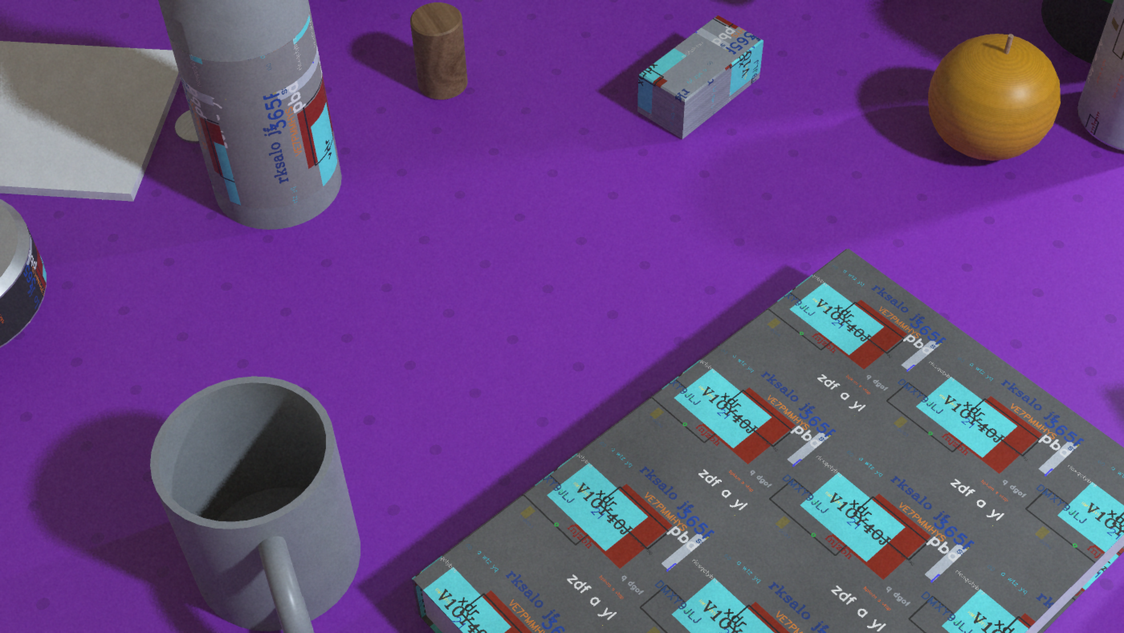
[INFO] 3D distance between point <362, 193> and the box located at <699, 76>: 17.9 cm
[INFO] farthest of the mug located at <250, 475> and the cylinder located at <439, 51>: The cylinder
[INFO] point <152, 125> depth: 75.2 cm
